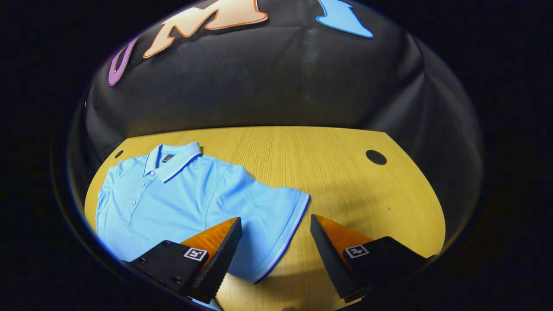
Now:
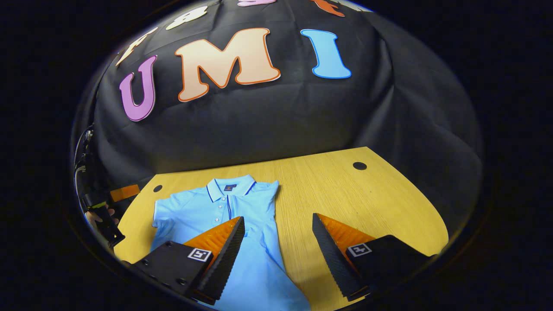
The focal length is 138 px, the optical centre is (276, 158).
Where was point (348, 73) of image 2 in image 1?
[368, 34]
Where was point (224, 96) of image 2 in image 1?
[190, 44]
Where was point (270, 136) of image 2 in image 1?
[240, 91]
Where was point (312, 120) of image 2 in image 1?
[308, 74]
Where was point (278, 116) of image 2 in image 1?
[255, 63]
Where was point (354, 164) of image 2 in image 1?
[368, 152]
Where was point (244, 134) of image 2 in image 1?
[205, 87]
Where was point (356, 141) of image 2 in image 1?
[371, 122]
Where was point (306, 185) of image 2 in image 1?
[271, 173]
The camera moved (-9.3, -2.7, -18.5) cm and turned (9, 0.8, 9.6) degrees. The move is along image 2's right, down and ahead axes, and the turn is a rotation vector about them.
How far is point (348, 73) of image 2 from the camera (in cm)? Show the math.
Same point in image 1: (368, 34)
Lens distortion: too large to triangulate
Depth by eye ≈ 37.6 cm
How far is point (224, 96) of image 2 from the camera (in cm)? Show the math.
Same point in image 1: (190, 44)
Lens distortion: too large to triangulate
Depth by eye ≈ 38.4 cm
